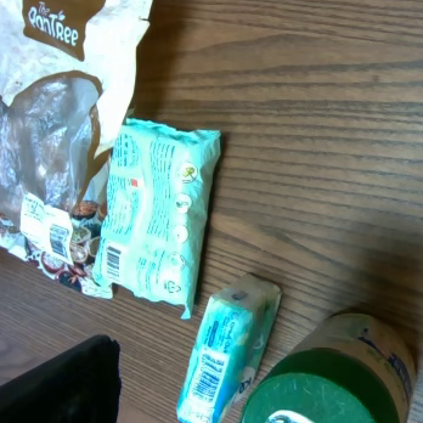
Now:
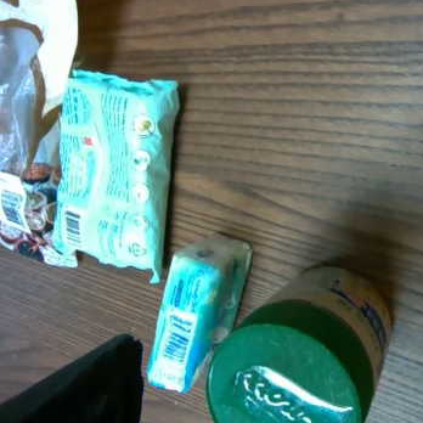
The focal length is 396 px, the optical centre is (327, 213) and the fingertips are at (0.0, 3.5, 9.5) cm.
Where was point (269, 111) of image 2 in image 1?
[304, 161]
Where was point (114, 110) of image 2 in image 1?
[162, 156]
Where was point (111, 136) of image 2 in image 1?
[156, 180]
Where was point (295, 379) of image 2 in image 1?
out of view
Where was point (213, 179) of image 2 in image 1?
[248, 222]
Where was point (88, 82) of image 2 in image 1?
[139, 129]
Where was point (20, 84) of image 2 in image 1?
[78, 129]
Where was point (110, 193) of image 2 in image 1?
[150, 232]
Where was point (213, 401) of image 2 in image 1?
out of view
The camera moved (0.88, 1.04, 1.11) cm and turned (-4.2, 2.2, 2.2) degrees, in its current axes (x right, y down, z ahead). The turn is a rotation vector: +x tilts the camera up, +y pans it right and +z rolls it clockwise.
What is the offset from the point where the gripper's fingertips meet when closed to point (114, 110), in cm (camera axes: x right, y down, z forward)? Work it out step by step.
Match in image 1: (162, 156)
Lens distortion: small
Corrected for the turn = (162, 156) rotated by (4.2, -2.2, -2.2) degrees = (139, 132)
Shift in x = 139 - 114 = 25 px
Pixels from centre = 139 - 327 = -188 px
Depth = (focal length * move right - pixels from centre * move ahead) / shift = (396 * 0.88 - (-188) * 1.11) / 25 = (348.48 - (-208.68)) / 25 = 557.16 / 25 = 22.3 cm
Right of the camera = (x - centre x) * depth / focal length = (114 - 327) * 22.3 / 396 = -12.0 cm
Down from the camera = (y - centre y) * depth / focal length = (110 - 213) * 22.3 / 396 = -5.8 cm
From the fingertips = (right, down, depth) - fingertips = (-12.0, -5.8, 22.3) - (0.0, 3.5, 9.5) = (-12.0, -9.3, 12.8) cm
Between the fingers? no
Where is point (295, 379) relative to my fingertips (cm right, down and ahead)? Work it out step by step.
Match in image 1: out of view, so can't triangulate
Estimated depth: about 14.8 cm
Right of the camera = (x - centre x) * depth / focal length = (295 - 327) * 14.8 / 396 = -1.2 cm
Down from the camera = (y - centre y) * depth / focal length = (379 - 213) * 14.8 / 396 = 6.2 cm
From the fingertips = (right, down, depth) - fingertips = (-1.2, 6.2, 14.8) - (0.0, 3.5, 9.5) = (-1.2, 2.7, 5.3) cm
Between the fingers? no
